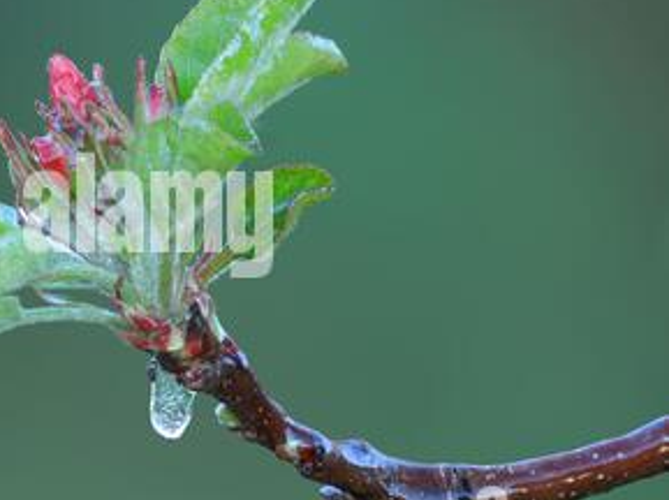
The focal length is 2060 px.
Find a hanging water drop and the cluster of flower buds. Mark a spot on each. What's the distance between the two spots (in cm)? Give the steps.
Hanging water drop: at (167, 403), depth ≈ 24.3 cm
Cluster of flower buds: at (82, 121), depth ≈ 21.9 cm
Gap in the image plane ≈ 3.3 cm
Depth gap = 24.3 - 21.9 = 2.4 cm
Distance = √(gap in the image plane² + depth gap²) = √(3.3² + 2.4²) = 4.1 cm
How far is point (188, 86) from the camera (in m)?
0.218
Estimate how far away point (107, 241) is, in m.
0.219
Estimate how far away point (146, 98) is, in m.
0.218
